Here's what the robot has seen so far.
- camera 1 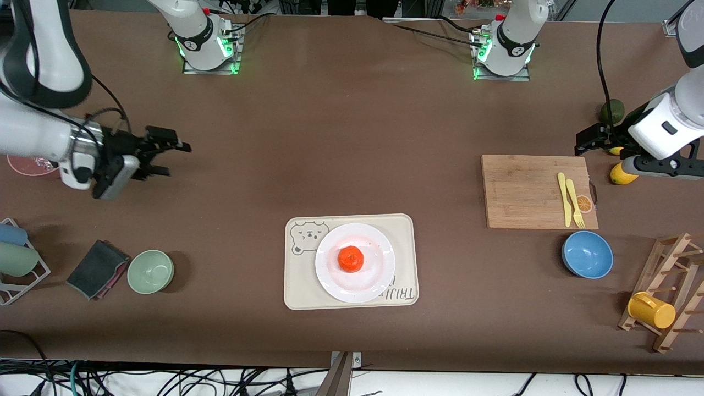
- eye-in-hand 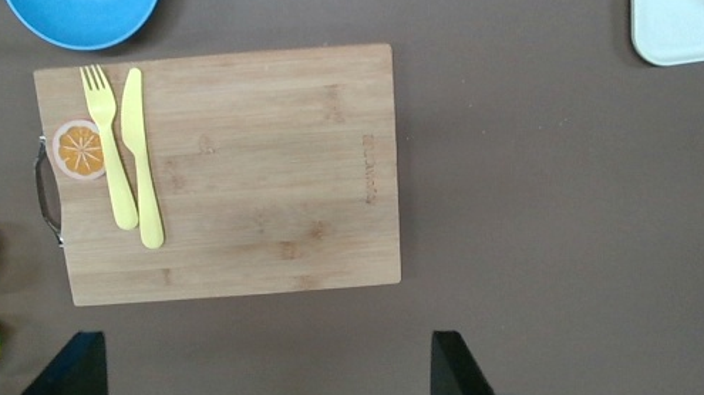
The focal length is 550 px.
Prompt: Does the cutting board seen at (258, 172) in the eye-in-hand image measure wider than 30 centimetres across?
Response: No

